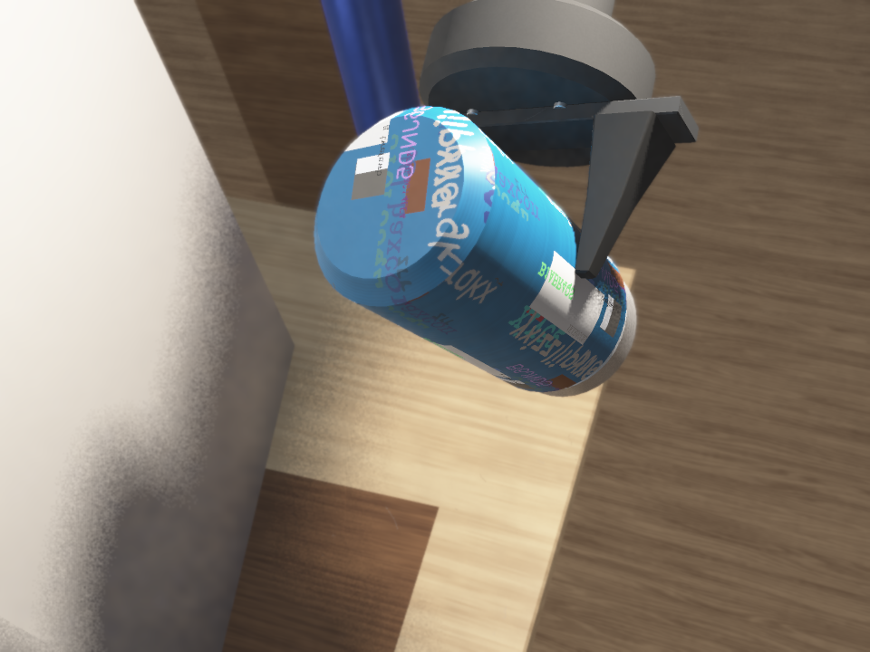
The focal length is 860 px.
[request] Determine whether pixel (110, 266) or the jar near (469, 255) is closer to the camera.
[reply] The jar near (469, 255).
[request] I'd like the distance from the camera to pixel (190, 546).
[reply] 550 mm.
[request] From this vantage point, how far off is pixel (480, 2)?
[reply] 276 mm.
[request] Pixel (207, 612) or pixel (683, 381), farther from camera?
[reply] Pixel (683, 381).
[request] Compare the depth of pixel (662, 398) and pixel (221, 544); which is closer to the camera?
[reply] Pixel (221, 544).
